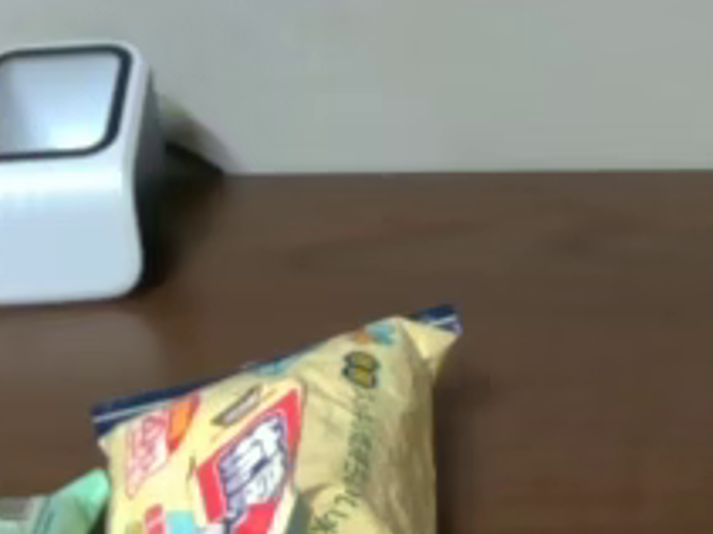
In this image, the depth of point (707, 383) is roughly 0.41 meters.
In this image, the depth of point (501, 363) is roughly 0.44 meters.
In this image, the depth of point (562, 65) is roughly 0.58 meters.
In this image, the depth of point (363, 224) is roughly 0.57 meters.
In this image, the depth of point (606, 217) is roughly 0.55 meters.
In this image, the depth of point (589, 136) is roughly 0.60 meters.
